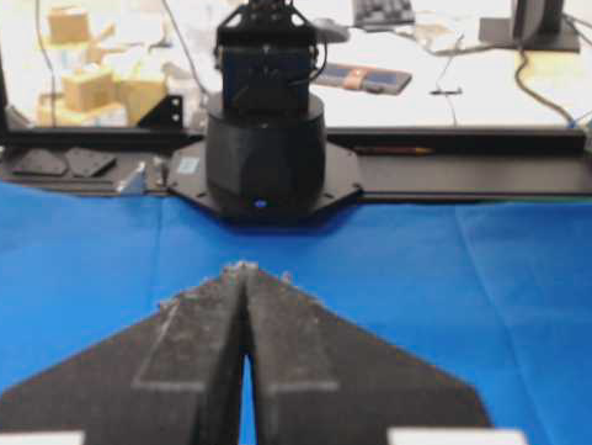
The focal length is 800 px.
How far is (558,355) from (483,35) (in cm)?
102.9

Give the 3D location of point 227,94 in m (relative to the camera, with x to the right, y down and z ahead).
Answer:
(-0.066, -0.122, 0.769)

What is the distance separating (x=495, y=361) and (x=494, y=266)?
0.448ft

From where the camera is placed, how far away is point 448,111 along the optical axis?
1159 millimetres

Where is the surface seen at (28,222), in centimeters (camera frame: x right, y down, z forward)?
(-25.9, 0.0, 76.4)

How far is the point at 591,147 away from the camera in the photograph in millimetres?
963

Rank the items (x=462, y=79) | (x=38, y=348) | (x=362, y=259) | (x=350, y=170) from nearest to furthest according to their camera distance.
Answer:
(x=38, y=348) → (x=362, y=259) → (x=350, y=170) → (x=462, y=79)

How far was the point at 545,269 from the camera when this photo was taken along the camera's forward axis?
71.8 cm

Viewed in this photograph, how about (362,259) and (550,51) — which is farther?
(550,51)

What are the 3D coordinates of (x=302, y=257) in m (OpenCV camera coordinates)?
(0.006, 0.031, 0.725)

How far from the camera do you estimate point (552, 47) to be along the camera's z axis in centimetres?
143.4

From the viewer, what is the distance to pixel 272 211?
77.1 centimetres

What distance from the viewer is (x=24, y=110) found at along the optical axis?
103.5 cm

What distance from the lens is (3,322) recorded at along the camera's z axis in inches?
24.61

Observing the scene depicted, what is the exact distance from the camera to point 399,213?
800mm

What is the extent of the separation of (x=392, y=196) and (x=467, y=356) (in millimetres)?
252

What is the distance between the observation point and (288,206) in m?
0.778

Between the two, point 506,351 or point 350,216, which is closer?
point 506,351

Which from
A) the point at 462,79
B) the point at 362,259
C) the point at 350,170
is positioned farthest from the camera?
the point at 462,79

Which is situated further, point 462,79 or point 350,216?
point 462,79

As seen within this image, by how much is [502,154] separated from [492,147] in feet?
0.054

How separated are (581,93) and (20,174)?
81.7cm

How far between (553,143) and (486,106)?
215mm
